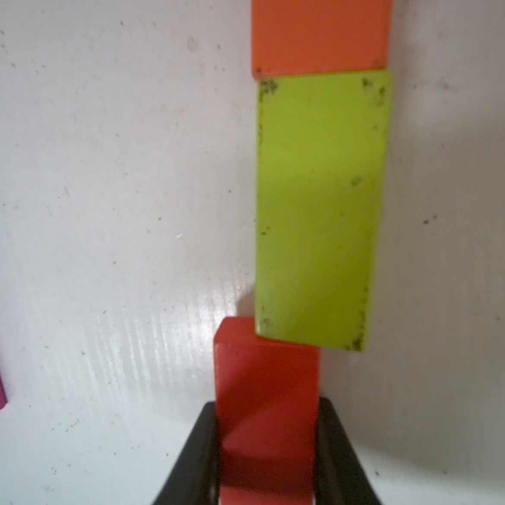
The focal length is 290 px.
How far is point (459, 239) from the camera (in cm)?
8.0
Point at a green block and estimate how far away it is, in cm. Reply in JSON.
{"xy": [319, 212], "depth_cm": 7.2}
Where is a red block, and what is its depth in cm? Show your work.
Pixel: (265, 368)
Endpoints: (216, 418), (317, 418)
Apparent span = 317 - 216 = 101 px
Real span ~ 2.9 cm
Distance from the camera = focal length * real span / apparent span = 290 * 2.9 / 101 = 8.3 cm
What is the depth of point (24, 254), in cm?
11.4
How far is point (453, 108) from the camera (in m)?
0.075
